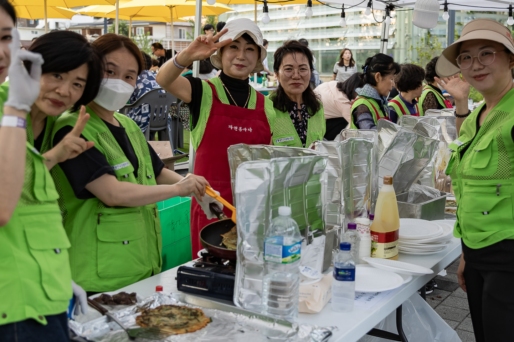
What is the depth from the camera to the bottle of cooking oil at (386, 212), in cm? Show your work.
Opposite edges: (387, 175), (383, 258)
Physical span parallel to the image plane ≈ 33.5 cm
Span in the image = √((387 - 383)² + (258 - 175)²) = 83 px
Focal length ≈ 580 px
Distance = focal length × physical span / span in the image = 580 × 33.5 / 83 = 234.1 cm
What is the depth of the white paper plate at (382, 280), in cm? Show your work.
Opposite edges: (355, 278), (403, 280)
Physical span parallel to the image plane ≈ 17.1 cm
Span in the image = √((403 - 355)² + (280 - 278)²) = 48 px
Distance = focal length × physical span / span in the image = 580 × 17.1 / 48 = 206.6 cm
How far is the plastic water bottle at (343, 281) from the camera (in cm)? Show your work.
Opposite edges: (344, 242), (342, 311)
Physical span parallel to the image plane ≈ 21.8 cm
Span in the image = √((344 - 342)² + (311 - 242)²) = 69 px
Distance = focal length × physical span / span in the image = 580 × 21.8 / 69 = 183.2 cm
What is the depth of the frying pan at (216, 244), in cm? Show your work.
Opposite edges: (229, 219), (229, 260)
Physical span parallel to the image plane ≈ 14.8 cm
Span in the image = 260 - 219 = 41 px
Distance = focal length × physical span / span in the image = 580 × 14.8 / 41 = 209.4 cm
